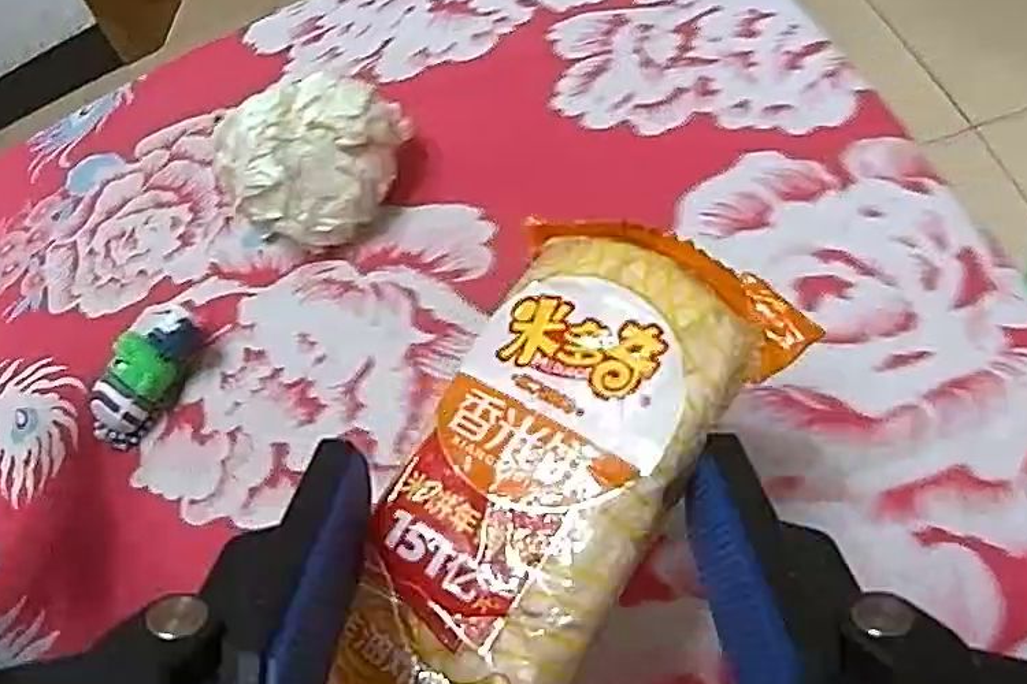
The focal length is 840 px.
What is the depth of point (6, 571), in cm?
21.5
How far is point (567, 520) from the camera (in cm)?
10.8
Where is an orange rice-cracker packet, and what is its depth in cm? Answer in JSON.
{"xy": [508, 532], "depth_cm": 10.8}
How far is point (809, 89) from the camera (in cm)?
24.5
